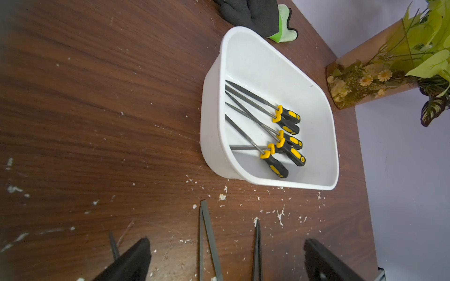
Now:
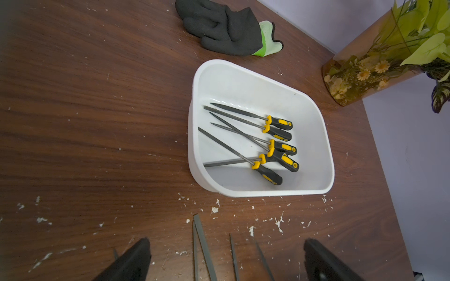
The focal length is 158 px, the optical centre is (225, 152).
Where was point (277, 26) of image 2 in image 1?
[292, 14]
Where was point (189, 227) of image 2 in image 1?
[195, 213]
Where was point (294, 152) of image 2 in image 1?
[300, 147]
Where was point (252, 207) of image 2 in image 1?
[258, 198]
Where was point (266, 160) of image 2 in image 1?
[275, 151]
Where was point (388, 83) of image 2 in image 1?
[385, 93]
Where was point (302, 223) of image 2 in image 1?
[300, 217]
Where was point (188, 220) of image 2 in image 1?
[194, 206]
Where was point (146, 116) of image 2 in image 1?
[155, 81]
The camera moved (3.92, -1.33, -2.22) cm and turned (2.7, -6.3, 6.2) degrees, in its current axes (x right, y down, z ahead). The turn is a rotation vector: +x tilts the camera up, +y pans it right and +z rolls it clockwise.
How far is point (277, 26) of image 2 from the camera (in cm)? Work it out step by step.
Match in image 1: (292, 14)
Lens distortion: small, but non-square pixels can throw off triangulation
Estimated depth ≈ 42.3 cm
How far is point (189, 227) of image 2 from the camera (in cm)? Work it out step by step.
Match in image 1: (195, 213)
Lens distortion: small, but non-square pixels can throw off triangulation
Estimated depth ≈ 19.8 cm
